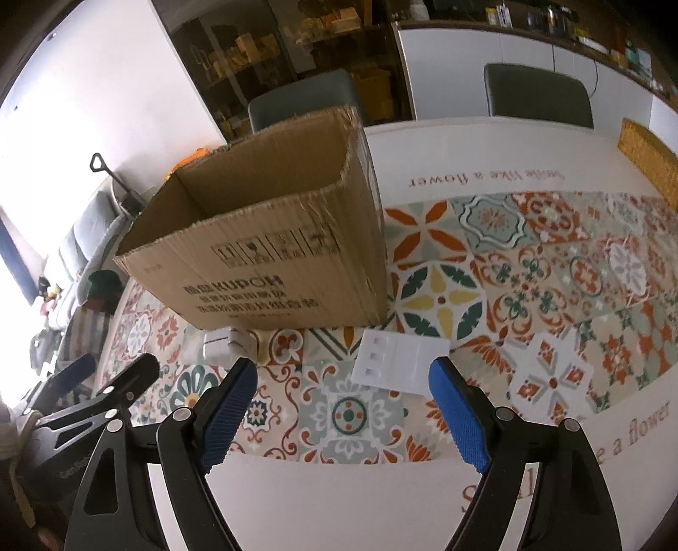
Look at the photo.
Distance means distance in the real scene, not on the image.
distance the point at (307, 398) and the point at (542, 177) 44.1 centimetres
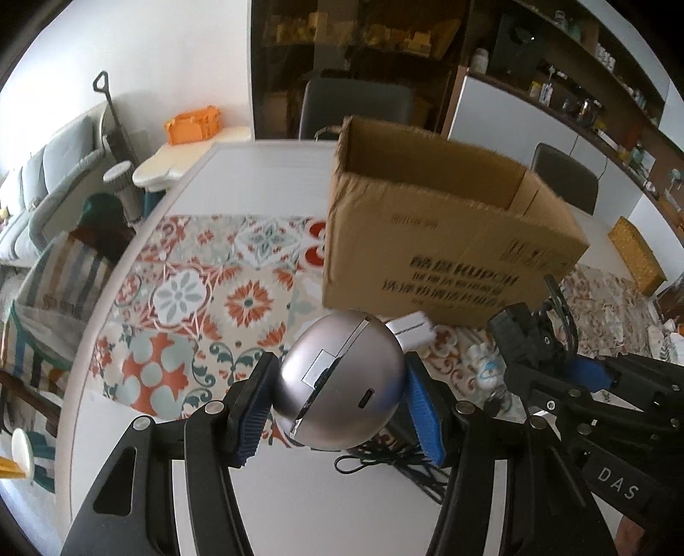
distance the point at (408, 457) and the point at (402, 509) 5.5 centimetres
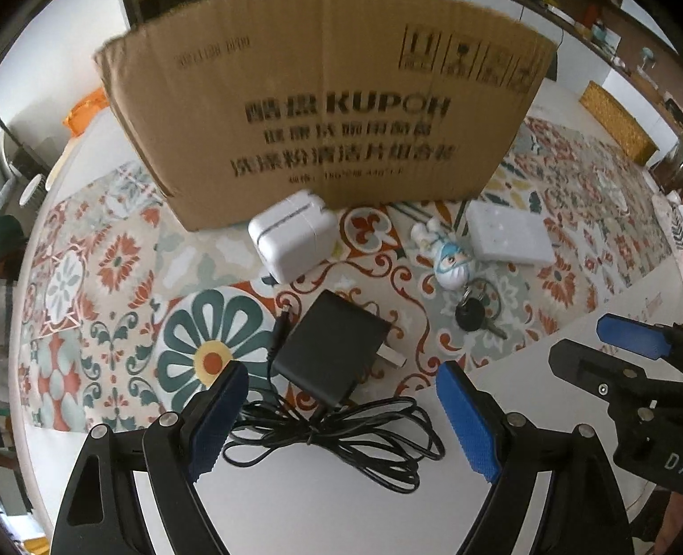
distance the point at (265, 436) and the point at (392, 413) 6.4 centimetres
